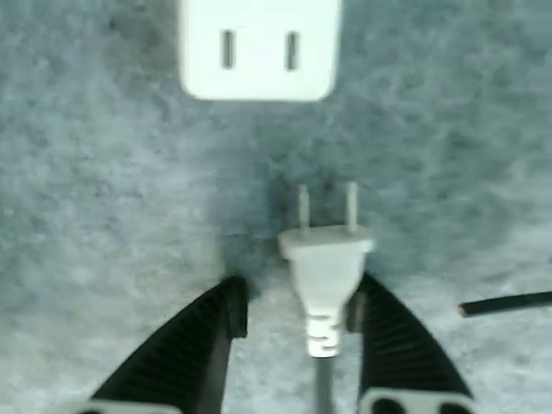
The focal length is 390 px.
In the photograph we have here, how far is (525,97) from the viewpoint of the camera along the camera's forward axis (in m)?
0.096

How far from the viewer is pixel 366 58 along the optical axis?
0.089 m

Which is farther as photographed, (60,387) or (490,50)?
(60,387)

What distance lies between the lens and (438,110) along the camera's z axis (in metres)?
0.097

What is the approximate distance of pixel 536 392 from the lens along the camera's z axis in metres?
0.142

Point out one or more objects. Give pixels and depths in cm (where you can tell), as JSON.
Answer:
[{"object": "outlet socket", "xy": [257, 52]}, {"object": "grey carpet", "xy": [96, 190], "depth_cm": 9.9}, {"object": "white plug", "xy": [325, 254], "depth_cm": 10.6}]

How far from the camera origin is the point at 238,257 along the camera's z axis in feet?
0.362

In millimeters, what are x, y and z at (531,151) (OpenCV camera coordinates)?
(65, -15, 103)

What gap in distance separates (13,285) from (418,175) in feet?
0.377

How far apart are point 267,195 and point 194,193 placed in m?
0.019

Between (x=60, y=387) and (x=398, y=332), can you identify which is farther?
(x=60, y=387)

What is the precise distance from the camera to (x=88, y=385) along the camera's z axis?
12.4 cm

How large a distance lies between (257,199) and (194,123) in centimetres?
2.5

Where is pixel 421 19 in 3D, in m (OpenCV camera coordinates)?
(0.030, -0.042, 0.086)

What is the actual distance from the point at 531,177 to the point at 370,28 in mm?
61

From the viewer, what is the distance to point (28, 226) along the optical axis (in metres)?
0.101

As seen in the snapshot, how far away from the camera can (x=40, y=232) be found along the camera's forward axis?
0.334 feet
